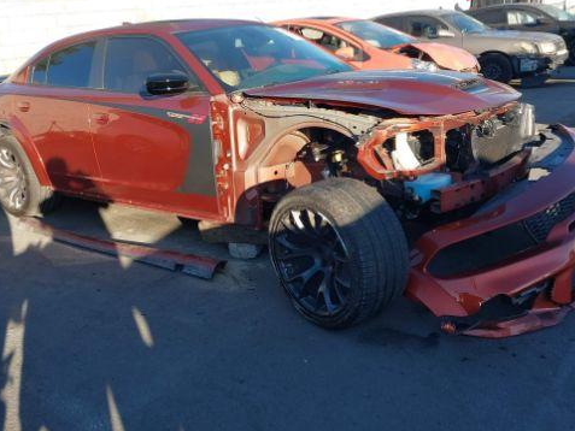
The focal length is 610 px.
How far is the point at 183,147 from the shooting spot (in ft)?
13.6

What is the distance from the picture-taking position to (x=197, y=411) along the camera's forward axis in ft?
9.46

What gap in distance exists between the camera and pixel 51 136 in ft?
17.0

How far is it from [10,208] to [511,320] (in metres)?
4.64

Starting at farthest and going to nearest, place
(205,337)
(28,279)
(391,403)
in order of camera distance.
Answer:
(28,279), (205,337), (391,403)

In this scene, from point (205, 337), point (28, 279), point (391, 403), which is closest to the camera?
point (391, 403)

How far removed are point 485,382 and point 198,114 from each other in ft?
7.68

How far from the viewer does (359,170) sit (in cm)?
385

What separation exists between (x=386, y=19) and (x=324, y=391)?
10.9m

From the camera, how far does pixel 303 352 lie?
131 inches

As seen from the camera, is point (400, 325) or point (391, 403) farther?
point (400, 325)

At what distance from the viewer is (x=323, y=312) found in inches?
135

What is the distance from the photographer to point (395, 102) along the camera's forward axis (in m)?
3.32

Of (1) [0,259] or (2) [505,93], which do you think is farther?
(1) [0,259]

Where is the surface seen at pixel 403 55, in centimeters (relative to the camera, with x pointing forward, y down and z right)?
(909, -237, 171)

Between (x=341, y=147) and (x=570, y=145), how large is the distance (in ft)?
4.85

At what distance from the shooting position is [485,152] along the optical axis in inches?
144

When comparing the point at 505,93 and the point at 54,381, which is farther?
the point at 505,93

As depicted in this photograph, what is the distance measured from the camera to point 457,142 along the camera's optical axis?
11.9 ft

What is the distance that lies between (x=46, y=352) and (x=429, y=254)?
221cm

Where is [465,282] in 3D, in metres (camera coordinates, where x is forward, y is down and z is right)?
(3.13, 0.34, 0.90)

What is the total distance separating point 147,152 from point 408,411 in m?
2.60

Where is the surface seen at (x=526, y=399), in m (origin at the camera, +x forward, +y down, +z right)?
(2.85, 0.83, 1.08)
